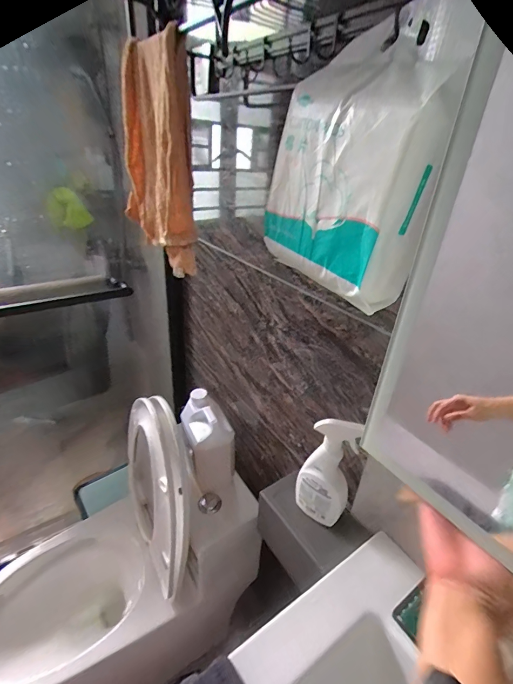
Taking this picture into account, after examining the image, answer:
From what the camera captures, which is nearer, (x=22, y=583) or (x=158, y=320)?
(x=22, y=583)

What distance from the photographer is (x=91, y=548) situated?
1.034m

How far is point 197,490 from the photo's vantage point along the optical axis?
3.008 feet

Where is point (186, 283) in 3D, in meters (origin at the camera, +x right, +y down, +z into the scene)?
(-0.224, -0.187, 1.113)

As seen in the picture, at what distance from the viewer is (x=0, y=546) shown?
4.316 feet

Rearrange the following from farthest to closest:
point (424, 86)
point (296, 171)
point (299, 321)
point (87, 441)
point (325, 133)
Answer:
point (87, 441), point (299, 321), point (296, 171), point (325, 133), point (424, 86)

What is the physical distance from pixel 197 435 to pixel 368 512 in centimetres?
41.1

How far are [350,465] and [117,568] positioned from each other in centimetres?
81.2

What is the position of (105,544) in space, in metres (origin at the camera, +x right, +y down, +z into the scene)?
(-0.454, 0.610, 1.047)

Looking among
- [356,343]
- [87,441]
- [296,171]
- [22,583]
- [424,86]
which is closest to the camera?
[424,86]

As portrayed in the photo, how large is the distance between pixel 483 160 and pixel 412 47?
101.0 cm

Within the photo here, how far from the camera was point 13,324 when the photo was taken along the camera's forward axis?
4.130 feet

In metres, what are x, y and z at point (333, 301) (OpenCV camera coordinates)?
(0.138, -0.072, 0.620)

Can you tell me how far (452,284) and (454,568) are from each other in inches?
51.70

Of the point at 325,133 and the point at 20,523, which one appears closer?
the point at 325,133

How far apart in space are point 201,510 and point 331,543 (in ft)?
1.079

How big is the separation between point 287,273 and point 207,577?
2.512 feet

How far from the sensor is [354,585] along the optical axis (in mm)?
564

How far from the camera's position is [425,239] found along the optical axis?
0.303 m

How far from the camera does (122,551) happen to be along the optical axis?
1.050 meters

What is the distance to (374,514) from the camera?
656 mm

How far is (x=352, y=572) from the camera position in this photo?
1.909 ft

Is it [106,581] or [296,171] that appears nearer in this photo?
[296,171]
